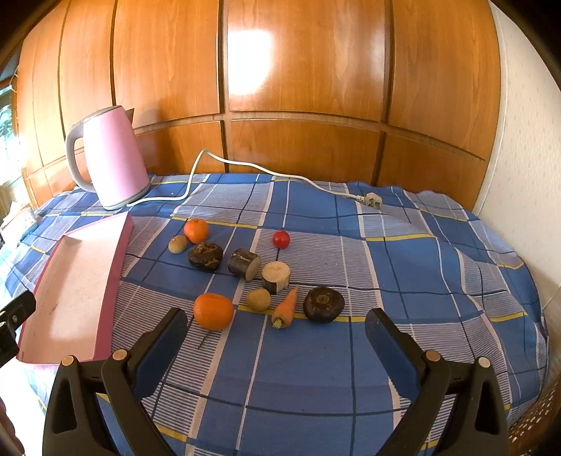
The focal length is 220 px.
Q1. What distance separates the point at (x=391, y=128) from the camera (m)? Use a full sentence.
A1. The range from the camera to the point at (x=391, y=128) is 0.420 meters.

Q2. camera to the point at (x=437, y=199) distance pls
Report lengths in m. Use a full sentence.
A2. The camera sees the point at (x=437, y=199) at a depth of 0.458 meters.

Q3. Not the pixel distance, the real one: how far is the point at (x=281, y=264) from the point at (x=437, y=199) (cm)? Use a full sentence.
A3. Measured in 3D, the distance from the point at (x=281, y=264) to the point at (x=437, y=199) is 50.1 centimeters.

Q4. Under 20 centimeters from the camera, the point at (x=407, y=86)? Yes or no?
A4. No.

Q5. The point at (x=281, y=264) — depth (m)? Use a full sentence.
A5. The z-distance from the camera to the point at (x=281, y=264) is 0.261 meters.

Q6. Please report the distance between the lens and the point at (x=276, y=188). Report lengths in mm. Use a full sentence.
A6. The point at (x=276, y=188) appears at a camera distance of 447 millimeters.

